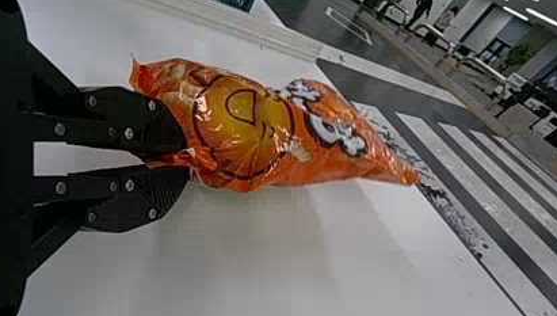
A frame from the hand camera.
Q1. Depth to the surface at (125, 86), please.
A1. about 0.30 m

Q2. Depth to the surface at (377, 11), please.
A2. about 8.32 m

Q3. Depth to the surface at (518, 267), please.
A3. about 2.03 m

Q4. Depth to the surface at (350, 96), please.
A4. about 2.91 m

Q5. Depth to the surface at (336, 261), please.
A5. about 0.26 m

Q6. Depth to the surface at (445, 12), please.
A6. about 12.26 m

